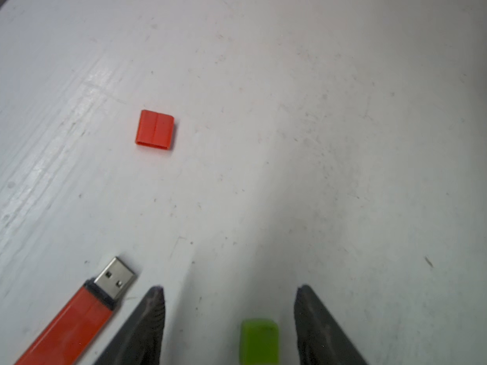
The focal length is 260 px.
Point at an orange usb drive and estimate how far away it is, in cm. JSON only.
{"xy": [46, 361], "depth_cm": 10.2}
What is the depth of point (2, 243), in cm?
11.2
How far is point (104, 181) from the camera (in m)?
0.128
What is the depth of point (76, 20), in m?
0.141
